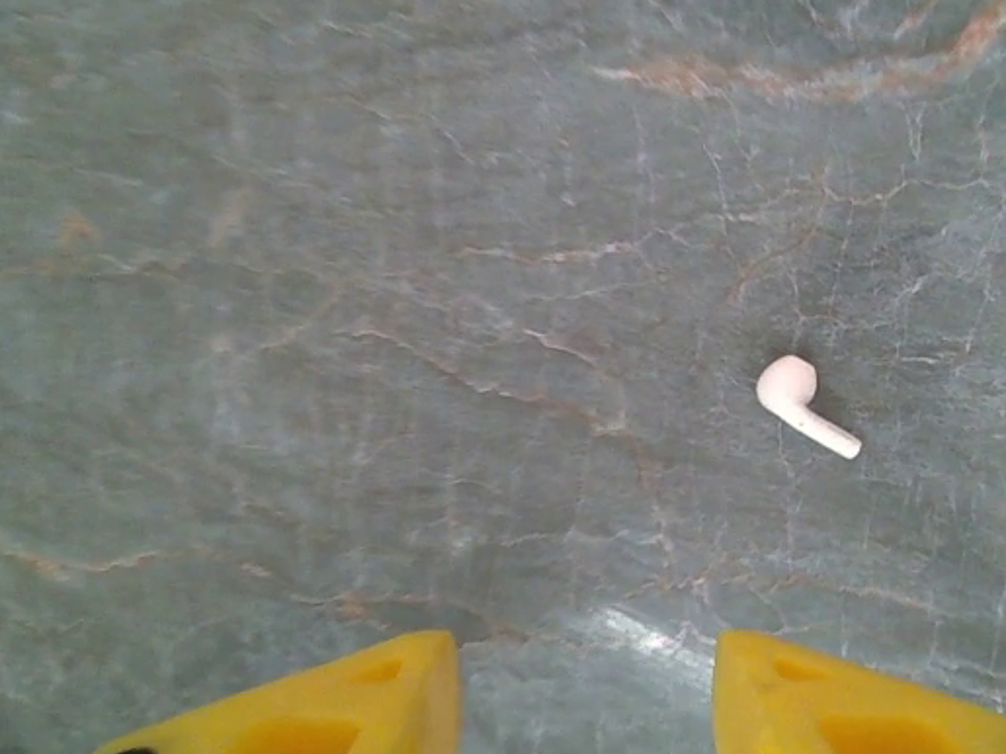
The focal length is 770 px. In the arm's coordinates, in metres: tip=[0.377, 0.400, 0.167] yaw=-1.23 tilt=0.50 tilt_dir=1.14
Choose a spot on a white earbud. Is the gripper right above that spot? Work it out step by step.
White earbud: at (786, 383)
Spot straight below the gripper: (759, 451)
Gap right in the image ≈ 0.009 m
Gap up in the image ≈ 0.021 m
Image right, in the arm's axes = (cos(yaw), sin(yaw)) = (cos(-1.23), sin(-1.23)) = (0.334, -0.942)
Image up, in the arm's axes = (-sin(yaw), cos(yaw)) = (0.942, 0.334)
Move = gap right * image right + gap up * image up = 0.009 * (0.334, -0.942) + 0.021 * (0.942, 0.334) = (0.023, -0.001) m
Goal = tip + move = (0.377, 0.400) + (0.023, -0.001) = (0.400, 0.399) m
Distance to move = sqrt(0.023^2 + (-0.001)^2) = 0.023 m
Lined up (within 0.02 m)? 0.023 >= 0.02, so no
